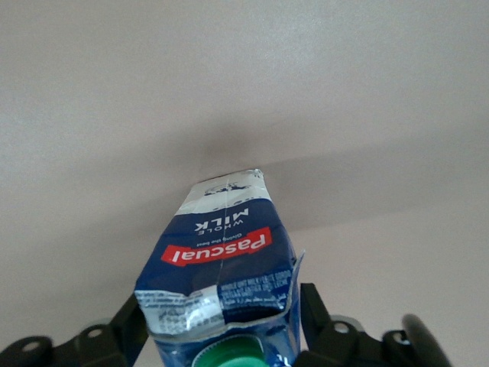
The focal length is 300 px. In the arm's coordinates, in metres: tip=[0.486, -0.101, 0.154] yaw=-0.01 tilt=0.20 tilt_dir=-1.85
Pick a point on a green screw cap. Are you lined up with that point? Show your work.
Green screw cap: at (240, 351)
Where the gripper would land: (226, 292)
Offset right in the picture: about 0.011 m
Offset up in the picture: about 0.007 m, after correcting for the viewing angle (in raw pixels, the point is below the landing spot)
Picture right, in the arm's axes = (cos(yaw), sin(yaw)) = (cos(-0.01), sin(-0.01)) = (1.000, -0.010)
Picture up, in the arm's axes = (-sin(yaw), cos(yaw)) = (0.010, 1.000)
Move = offset right * picture right + offset up * picture up = 0.011 * (1.000, -0.010) + 0.007 * (0.010, 1.000) = (0.011, 0.007) m
New position = tip + move = (0.486, -0.101) + (0.011, 0.007) = (0.497, -0.094) m
Length of the move = sqrt(0.011^2 + 0.007^2) = 0.013 m
Lined up (within 0.02 m)? 0.013 < 0.02, so yes
